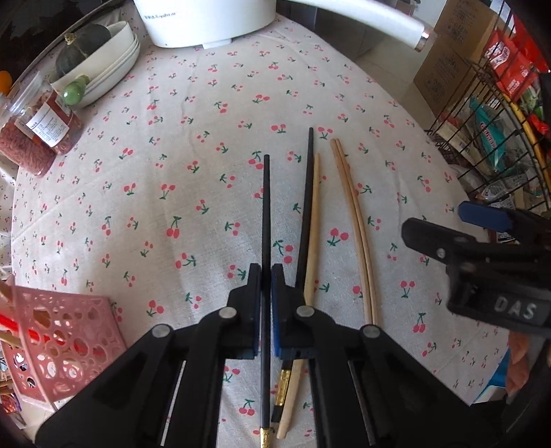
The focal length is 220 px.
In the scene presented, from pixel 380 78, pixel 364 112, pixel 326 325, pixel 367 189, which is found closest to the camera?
pixel 326 325

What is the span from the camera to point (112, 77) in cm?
17.4

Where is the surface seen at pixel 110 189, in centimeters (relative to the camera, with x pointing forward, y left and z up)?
(16.0, 15.8, 3.2)

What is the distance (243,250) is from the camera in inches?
5.94

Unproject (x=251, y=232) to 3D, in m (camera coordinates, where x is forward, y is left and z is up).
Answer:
(0.155, 0.017, -0.006)

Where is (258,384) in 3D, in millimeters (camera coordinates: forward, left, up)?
(123, 11, -117)

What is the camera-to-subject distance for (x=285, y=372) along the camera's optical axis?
123 mm

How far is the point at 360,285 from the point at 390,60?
113.0 centimetres

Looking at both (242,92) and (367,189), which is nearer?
(367,189)

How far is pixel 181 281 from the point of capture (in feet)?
0.471

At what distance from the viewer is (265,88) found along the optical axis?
195mm

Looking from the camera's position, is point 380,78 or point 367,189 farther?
point 380,78

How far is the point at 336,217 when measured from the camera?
159 millimetres

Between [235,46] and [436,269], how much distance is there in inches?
13.97

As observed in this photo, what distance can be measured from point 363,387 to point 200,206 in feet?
0.509

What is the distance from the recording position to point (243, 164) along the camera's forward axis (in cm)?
17.0

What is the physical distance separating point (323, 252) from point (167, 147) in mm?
165

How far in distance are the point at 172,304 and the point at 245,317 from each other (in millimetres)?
94

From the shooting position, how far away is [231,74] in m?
0.201

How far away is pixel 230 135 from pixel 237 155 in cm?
2.4

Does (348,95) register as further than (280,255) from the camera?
Yes

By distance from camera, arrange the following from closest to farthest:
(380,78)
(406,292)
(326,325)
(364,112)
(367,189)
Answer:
(326,325) < (406,292) < (367,189) < (364,112) < (380,78)

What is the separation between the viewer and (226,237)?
0.503 feet
